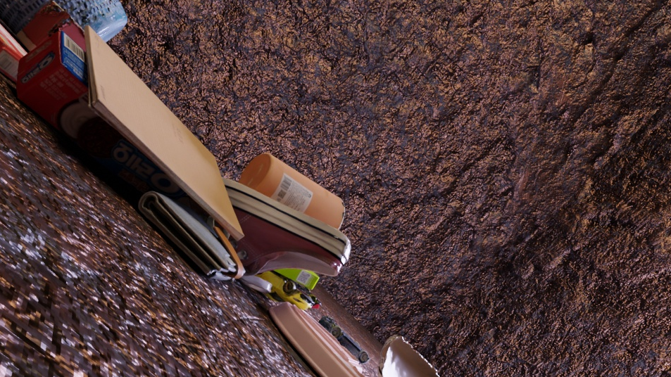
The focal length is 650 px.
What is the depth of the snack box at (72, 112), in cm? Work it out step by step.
Opposite edges: (58, 31), (172, 197)
Actual size ~ 19.9 cm
Size in pixels = sqrt((172 - 58)**2 + (197 - 31)**2) = 201 px
Depth = focal length * actual size / size in pixels = 650 * 19.9 / 201 = 64.4 cm
